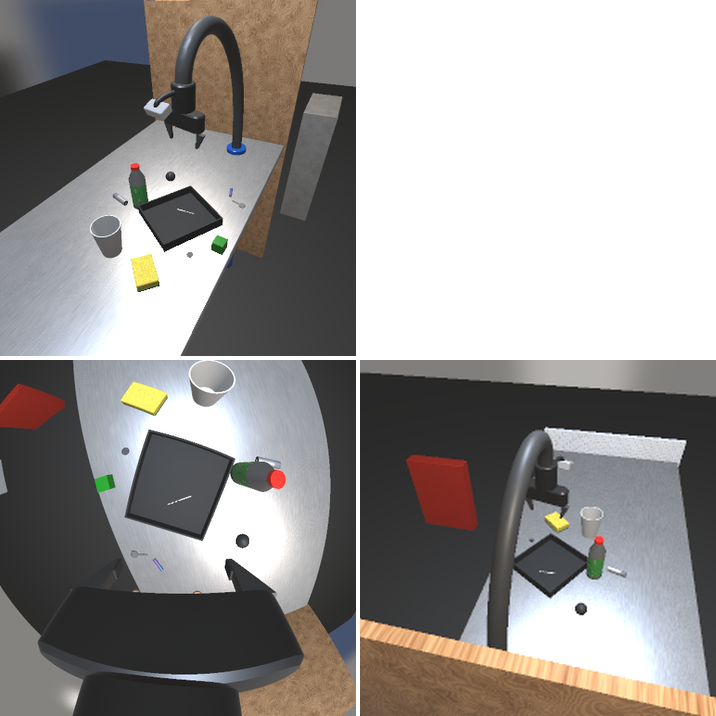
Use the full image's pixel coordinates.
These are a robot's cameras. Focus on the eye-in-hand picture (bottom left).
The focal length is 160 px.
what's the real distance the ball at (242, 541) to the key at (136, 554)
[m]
Approximately 0.298 m.
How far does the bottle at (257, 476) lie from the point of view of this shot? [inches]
9.2 in or so.
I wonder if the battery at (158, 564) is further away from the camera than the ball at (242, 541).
Yes
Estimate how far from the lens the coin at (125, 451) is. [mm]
Looks like 339 mm.
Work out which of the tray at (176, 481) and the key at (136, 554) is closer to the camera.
the tray
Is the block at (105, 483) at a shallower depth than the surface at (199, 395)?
No
